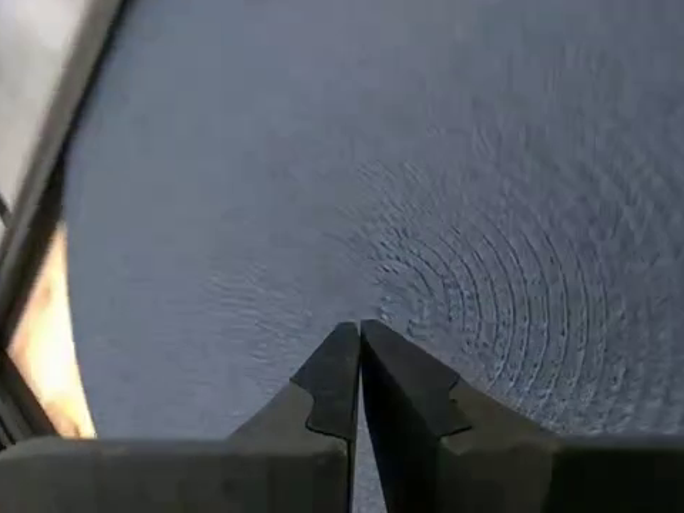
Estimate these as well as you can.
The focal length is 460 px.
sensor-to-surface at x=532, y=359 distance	148 millimeters
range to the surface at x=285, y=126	185 millimeters
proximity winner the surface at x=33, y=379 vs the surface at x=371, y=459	The surface at x=371, y=459
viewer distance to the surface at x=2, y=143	1714 millimeters
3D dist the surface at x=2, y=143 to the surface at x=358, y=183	2079 millimeters
